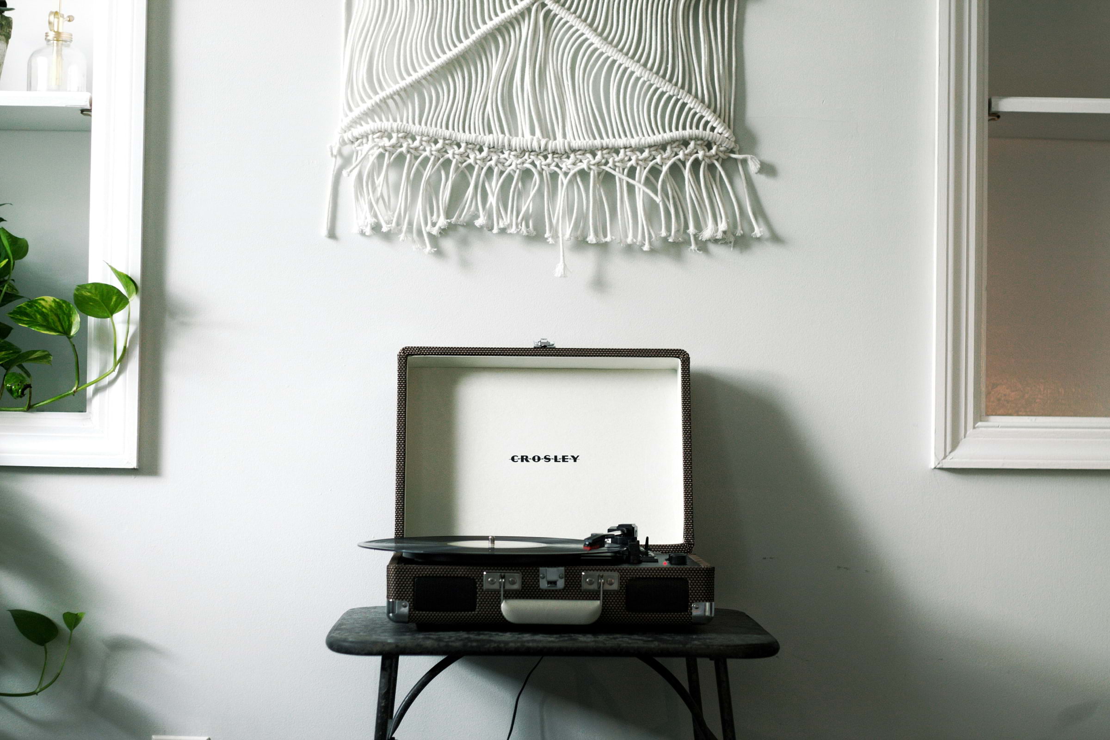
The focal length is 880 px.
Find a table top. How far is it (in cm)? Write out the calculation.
Pixel: (550, 640)
Opposite edges: (330, 637), (776, 640)
Apparent span = √((776 - 330)² + (640 - 637)²) = 446 px
Physical span ≈ 46.5 cm
Distance from the camera = focal length · physical span / apparent span = 880 · 46.5 / 446 = 91.7 cm
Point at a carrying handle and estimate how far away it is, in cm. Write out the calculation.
Pixel: (551, 609)
Opposite edges: (501, 607), (601, 611)
Apparent span = √((601 - 501)² + (611 - 607)²) = 100 px
Physical span ≈ 10.7 cm
Distance from the camera = focal length · physical span / apparent span = 880 · 10.7 / 100 = 94.2 cm
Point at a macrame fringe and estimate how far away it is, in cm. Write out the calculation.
Pixel: (552, 191)
Opposite edges: (355, 184), (748, 198)
Apparent span = √((748 - 355)² + (198 - 184)²) = 393 px
Physical span ≈ 53.4 cm
Distance from the camera = focal length · physical span / apparent span = 880 · 53.4 / 393 = 119.6 cm
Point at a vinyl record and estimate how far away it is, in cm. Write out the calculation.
Pixel: (487, 546)
Opposite edges: (359, 544), (623, 551)
Apparent span = √((623 - 359)² + (551 - 544)²) = 264 px
Physical span ≈ 29.1 cm
Distance from the camera = focal length · physical span / apparent span = 880 · 29.1 / 264 = 97.0 cm
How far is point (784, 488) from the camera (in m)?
1.191
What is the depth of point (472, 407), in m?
1.137
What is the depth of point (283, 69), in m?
1.202
